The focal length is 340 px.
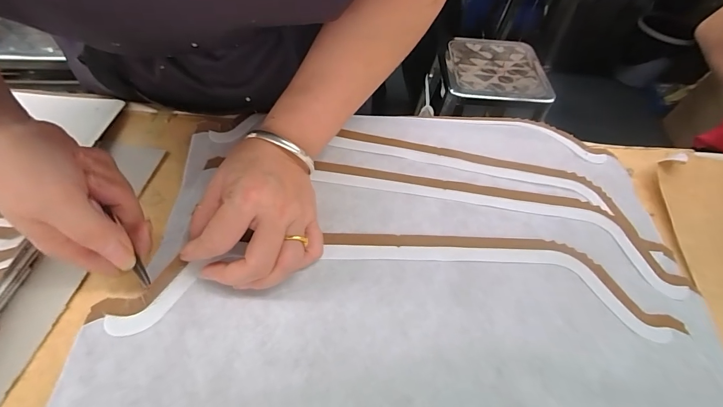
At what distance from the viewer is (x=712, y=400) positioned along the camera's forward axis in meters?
0.213

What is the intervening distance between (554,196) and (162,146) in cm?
36.6

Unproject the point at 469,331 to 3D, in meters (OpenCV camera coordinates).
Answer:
(0.076, 0.090, 0.240)

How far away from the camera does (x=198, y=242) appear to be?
0.724 ft

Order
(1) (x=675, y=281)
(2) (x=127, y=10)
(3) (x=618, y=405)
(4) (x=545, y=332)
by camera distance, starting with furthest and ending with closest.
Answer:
1. (1) (x=675, y=281)
2. (4) (x=545, y=332)
3. (3) (x=618, y=405)
4. (2) (x=127, y=10)

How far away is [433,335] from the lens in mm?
237

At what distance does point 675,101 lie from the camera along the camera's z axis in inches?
57.39

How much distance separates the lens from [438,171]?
1.067ft

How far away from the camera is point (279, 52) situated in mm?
305

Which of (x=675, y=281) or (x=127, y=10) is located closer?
(x=127, y=10)

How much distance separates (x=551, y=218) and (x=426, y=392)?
18.6cm

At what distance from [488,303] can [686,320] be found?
0.145 meters

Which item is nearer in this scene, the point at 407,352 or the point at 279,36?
the point at 407,352

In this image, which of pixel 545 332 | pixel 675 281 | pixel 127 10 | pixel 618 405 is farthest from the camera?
pixel 675 281

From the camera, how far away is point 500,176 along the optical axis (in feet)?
1.067

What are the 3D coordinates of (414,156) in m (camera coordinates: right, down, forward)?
(0.052, -0.046, 0.331)

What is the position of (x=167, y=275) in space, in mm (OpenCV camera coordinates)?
(-135, 50, 236)

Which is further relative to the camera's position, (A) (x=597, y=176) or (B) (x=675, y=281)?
(A) (x=597, y=176)

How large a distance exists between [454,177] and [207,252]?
0.222 meters

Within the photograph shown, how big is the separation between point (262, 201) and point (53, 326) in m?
0.165

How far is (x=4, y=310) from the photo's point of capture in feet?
0.755

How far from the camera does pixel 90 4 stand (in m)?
0.173

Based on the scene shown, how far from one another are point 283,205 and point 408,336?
0.412 ft
